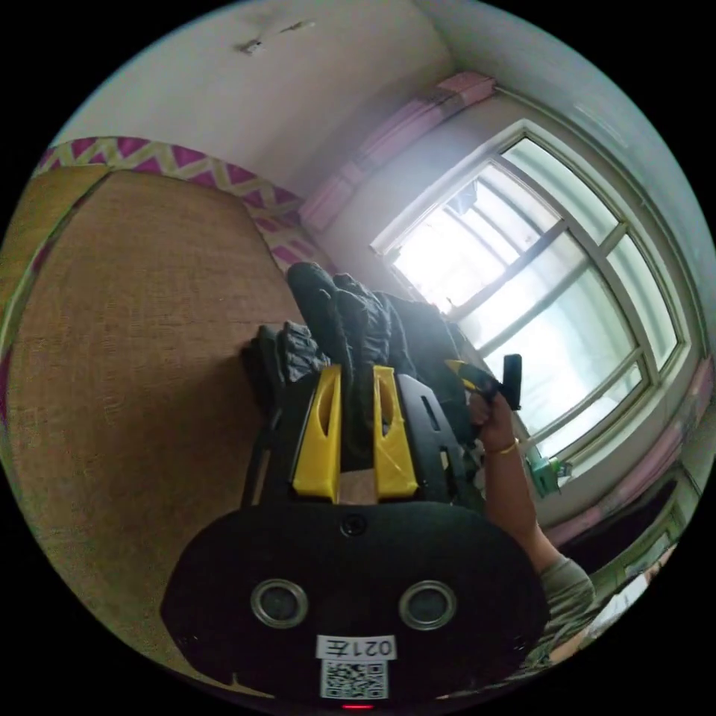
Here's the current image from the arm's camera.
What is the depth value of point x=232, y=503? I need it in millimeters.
265 mm
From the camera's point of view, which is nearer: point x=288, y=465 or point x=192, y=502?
point x=288, y=465
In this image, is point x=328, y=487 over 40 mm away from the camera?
yep
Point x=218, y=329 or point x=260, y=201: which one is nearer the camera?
point x=218, y=329
